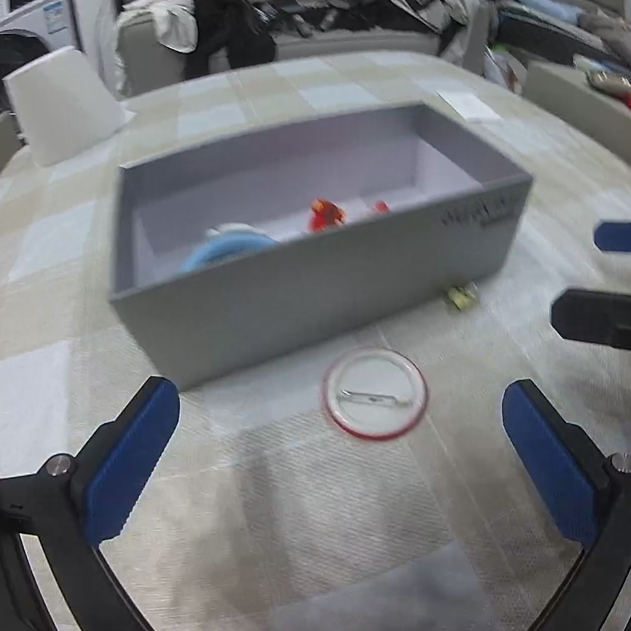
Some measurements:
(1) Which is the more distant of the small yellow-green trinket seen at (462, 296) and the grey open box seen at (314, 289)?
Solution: small yellow-green trinket
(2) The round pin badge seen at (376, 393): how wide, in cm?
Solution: 4.4
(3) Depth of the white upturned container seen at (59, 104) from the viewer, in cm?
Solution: 29.2
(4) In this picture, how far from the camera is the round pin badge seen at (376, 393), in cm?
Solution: 15.0
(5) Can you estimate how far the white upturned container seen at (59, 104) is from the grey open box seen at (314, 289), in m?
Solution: 0.377
